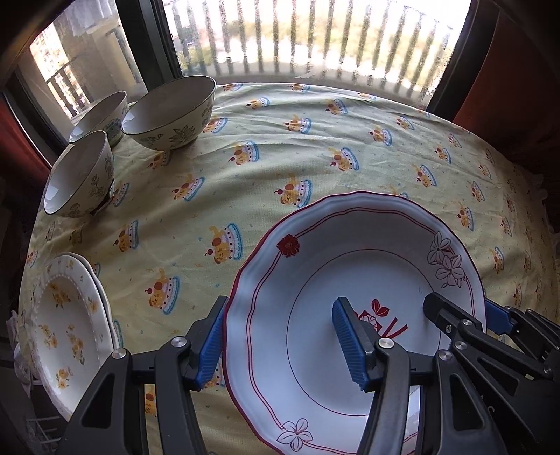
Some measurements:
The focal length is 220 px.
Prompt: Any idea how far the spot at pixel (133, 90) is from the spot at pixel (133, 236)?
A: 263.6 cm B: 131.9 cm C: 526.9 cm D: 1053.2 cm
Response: A

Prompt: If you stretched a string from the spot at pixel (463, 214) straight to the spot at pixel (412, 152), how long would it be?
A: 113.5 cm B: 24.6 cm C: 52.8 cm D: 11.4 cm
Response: D

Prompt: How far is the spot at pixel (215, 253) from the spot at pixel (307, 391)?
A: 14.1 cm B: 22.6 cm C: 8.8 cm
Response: A

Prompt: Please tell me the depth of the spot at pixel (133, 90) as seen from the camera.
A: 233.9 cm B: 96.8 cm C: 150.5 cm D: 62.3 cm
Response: C

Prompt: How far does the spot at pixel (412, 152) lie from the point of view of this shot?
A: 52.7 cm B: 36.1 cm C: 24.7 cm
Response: C

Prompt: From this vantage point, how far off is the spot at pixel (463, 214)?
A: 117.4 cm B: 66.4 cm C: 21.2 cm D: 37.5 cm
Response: C

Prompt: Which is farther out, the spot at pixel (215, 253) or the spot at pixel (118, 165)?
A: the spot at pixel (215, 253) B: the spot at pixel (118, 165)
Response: B

